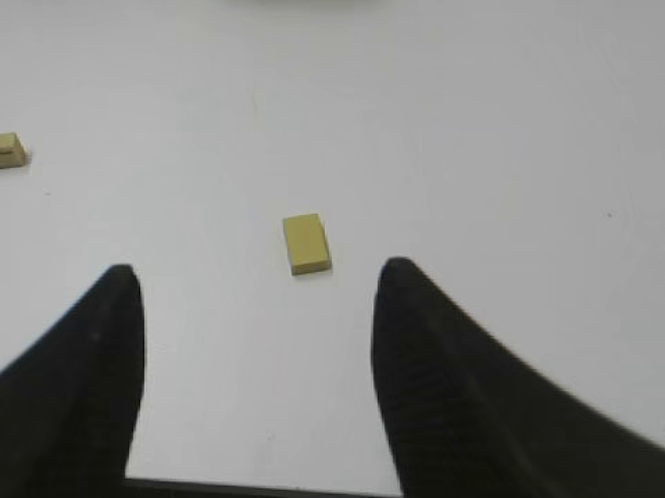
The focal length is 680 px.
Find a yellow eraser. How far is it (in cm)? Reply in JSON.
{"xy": [307, 240], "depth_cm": 37.3}
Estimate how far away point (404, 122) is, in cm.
43.5
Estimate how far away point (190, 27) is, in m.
0.503
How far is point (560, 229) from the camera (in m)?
0.382
